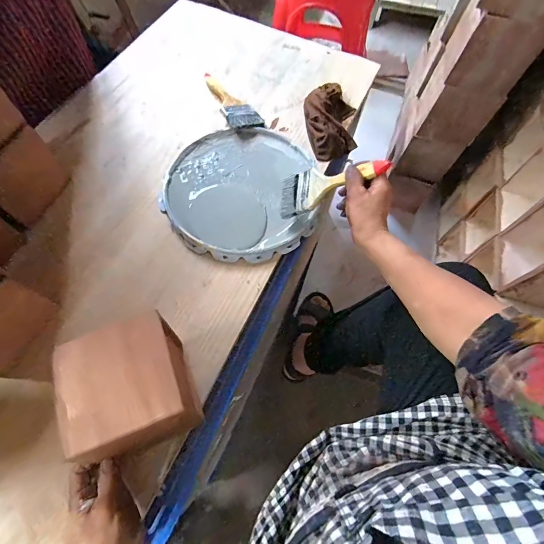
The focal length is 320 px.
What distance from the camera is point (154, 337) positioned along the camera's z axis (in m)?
0.368

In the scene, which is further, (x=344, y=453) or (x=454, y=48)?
(x=454, y=48)

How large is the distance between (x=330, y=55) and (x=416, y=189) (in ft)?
1.365

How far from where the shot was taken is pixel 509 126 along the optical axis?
2.407 feet

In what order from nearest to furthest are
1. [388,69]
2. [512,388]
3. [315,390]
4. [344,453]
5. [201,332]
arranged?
[512,388] < [344,453] < [201,332] < [315,390] < [388,69]

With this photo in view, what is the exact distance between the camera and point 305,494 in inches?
16.14

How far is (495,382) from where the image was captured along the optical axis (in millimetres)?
304

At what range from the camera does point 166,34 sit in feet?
2.654

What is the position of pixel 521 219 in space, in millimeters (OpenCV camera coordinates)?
(467, -98, 611)

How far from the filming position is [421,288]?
38.8 cm

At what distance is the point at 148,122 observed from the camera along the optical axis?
0.668 m

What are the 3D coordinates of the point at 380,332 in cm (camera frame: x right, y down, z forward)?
(23.2, 12.9, 69.1)

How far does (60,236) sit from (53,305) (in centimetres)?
11.9

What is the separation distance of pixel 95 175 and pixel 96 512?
537 millimetres

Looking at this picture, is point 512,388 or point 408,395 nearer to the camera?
point 512,388

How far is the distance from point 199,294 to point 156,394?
0.713 feet

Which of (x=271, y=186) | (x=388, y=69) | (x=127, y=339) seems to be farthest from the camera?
(x=388, y=69)

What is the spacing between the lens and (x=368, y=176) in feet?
1.480

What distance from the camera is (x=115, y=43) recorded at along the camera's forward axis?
1272mm

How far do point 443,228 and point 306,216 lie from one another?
1.858 feet

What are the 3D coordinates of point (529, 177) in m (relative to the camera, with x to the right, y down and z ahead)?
(0.514, -0.188, 0.652)

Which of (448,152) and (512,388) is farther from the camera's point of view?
(448,152)

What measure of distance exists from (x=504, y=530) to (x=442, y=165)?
81.7 cm
